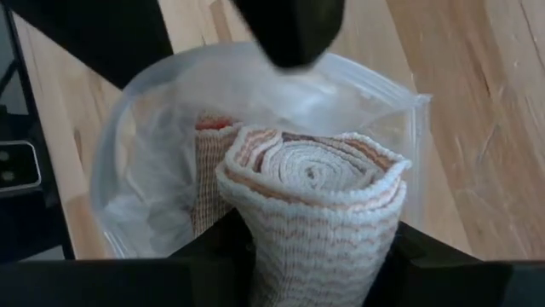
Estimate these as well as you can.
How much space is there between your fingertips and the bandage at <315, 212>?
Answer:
5.2 centimeters
